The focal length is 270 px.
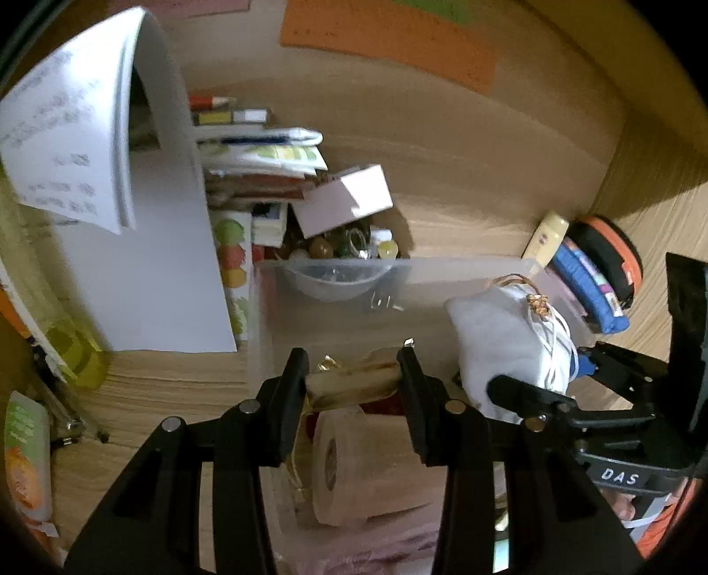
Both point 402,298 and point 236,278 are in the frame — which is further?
point 402,298

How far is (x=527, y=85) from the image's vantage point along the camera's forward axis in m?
0.195

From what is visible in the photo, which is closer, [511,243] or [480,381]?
[480,381]

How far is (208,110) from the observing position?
14.7 centimetres

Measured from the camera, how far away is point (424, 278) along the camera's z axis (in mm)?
211

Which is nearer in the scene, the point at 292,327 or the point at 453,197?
the point at 292,327

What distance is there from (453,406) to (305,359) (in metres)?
0.063

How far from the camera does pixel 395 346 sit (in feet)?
0.729

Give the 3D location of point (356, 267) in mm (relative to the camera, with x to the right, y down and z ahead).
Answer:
(2, -13, 183)

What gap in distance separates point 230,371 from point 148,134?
16.6 cm

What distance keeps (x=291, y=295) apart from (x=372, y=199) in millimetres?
94

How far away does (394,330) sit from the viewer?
0.235m

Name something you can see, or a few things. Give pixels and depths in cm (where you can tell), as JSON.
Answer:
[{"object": "clear plastic bin", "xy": [442, 267]}, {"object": "small wooden block", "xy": [354, 386], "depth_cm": 10.1}, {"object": "pouch", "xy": [505, 340], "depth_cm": 12.3}, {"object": "pink box", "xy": [345, 199], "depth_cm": 19.0}, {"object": "pink cable", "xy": [398, 544]}]

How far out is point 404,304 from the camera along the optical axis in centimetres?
24.5

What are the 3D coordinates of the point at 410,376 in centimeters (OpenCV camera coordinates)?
(2.1, 3.4, 9.6)

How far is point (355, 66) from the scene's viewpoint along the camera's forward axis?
0.175 meters

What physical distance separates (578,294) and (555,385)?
0.278 meters

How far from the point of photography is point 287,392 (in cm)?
8.6
